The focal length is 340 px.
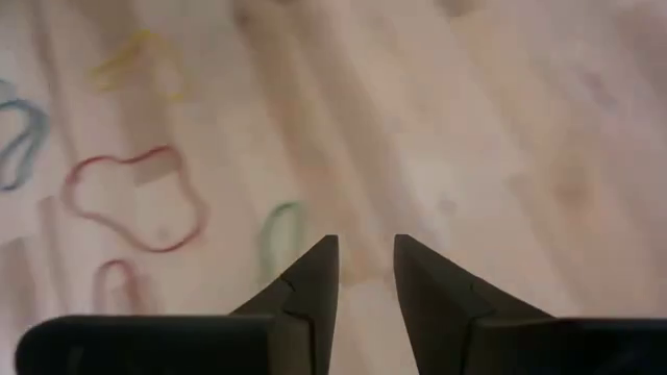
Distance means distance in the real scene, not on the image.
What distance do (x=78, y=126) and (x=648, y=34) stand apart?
0.500 m

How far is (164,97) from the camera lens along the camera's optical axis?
0.310 metres

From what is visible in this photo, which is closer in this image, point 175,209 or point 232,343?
point 232,343

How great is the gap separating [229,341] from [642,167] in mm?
331

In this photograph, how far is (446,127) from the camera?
0.913 feet

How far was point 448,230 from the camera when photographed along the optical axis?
0.854 feet

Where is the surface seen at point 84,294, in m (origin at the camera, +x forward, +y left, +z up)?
(0.276, 0.204, -0.085)

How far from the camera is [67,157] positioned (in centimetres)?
30.5

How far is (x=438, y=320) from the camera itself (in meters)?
0.073

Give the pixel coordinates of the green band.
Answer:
(277, 234)

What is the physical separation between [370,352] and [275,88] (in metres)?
0.229

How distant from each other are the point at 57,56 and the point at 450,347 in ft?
1.404

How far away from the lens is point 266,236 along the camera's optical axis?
27.3cm

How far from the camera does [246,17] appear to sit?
1.052ft

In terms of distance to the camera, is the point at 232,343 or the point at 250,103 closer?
the point at 232,343

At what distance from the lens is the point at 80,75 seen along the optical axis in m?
0.324

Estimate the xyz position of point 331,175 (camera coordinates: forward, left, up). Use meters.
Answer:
(0.278, 0.002, 0.012)

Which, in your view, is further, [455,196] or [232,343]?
[455,196]
